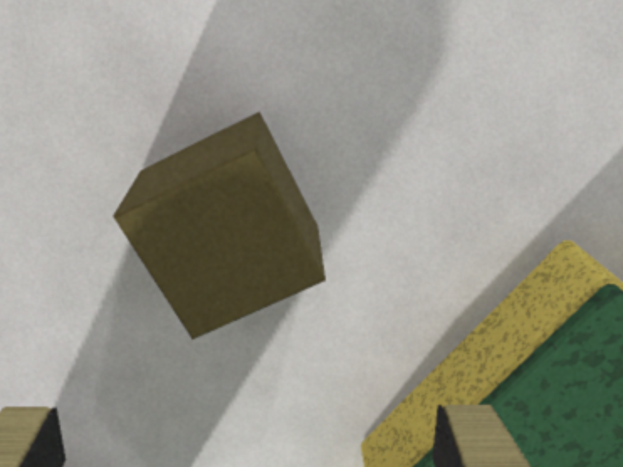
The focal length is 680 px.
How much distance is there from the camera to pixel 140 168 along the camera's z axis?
207mm

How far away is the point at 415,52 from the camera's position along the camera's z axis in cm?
19.8

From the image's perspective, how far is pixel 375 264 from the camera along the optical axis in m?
0.222

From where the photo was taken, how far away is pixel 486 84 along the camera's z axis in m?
0.202

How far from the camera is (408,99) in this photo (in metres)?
0.203

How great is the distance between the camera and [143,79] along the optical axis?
0.197 meters

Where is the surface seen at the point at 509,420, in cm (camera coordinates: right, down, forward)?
(5.9, 5.6, 20.2)

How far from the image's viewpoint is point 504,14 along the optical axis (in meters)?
0.195

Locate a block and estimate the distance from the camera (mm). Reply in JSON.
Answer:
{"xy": [224, 227], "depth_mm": 172}

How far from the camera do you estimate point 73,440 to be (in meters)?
0.244

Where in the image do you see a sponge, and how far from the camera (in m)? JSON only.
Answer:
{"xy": [563, 404], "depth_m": 0.200}

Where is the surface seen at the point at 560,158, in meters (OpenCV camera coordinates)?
(0.076, -0.023, 0.212)
